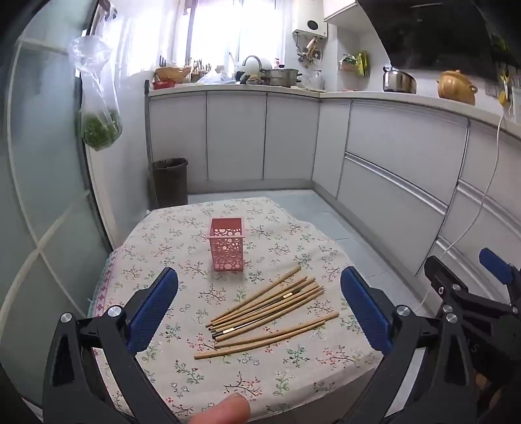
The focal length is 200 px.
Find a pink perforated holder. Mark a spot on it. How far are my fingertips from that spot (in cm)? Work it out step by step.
Where the fingertips would meet: at (260, 266), depth ≈ 13.1 cm
Pink perforated holder: at (228, 255), depth ≈ 43.0 cm
Forward = object depth - fingertip depth = 43.0 - 13.1 = 29.9 cm
Right of the fingertips ≈ -7.0 cm
Down from the fingertips ≈ 5.7 cm
Straight-line distance = √(forward² + right² + down²) = √(29.9² + (-7.0)² + 5.7²) = 31.2 cm
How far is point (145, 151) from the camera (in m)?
1.111
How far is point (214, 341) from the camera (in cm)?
29.0
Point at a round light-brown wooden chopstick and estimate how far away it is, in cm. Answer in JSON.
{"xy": [331, 315], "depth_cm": 33.6}
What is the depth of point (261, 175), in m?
1.499
